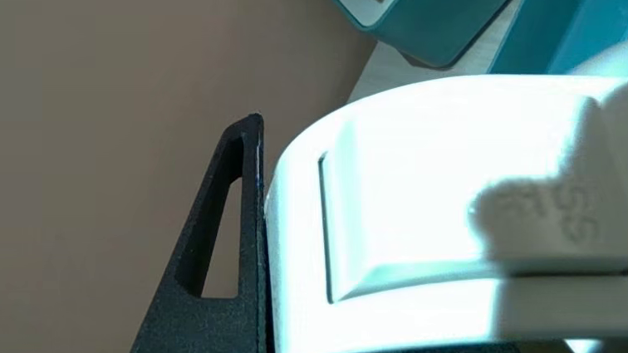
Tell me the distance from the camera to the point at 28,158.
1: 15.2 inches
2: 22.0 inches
1

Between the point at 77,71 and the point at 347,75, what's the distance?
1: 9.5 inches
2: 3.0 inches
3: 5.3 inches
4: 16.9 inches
1

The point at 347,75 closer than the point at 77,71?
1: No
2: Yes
1

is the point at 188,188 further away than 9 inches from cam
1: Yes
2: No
1

